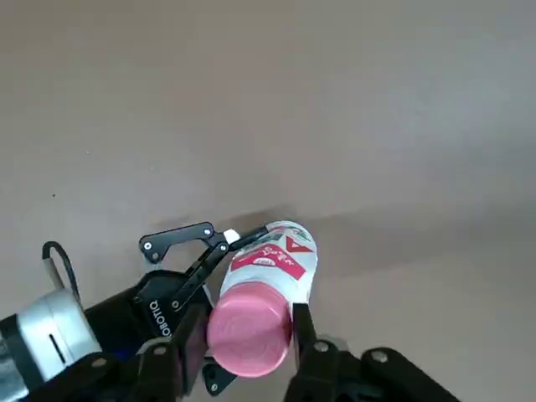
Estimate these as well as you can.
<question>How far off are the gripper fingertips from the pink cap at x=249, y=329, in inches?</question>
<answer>0.6 inches, roughly.</answer>
